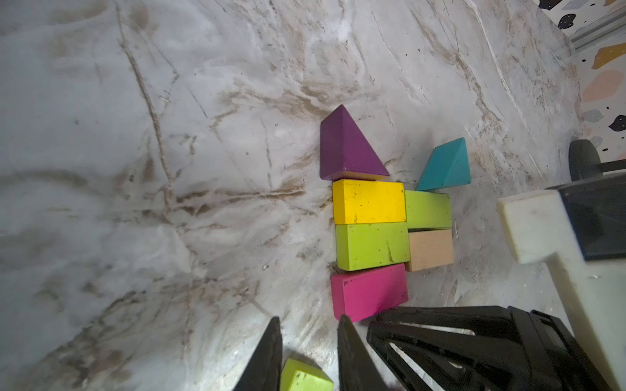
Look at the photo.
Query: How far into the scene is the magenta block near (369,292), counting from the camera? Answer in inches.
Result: 6.1in.
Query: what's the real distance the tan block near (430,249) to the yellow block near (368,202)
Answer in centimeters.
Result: 7.7cm.
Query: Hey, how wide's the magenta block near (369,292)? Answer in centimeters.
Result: 3.0cm.
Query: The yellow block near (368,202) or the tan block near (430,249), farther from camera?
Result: The tan block.
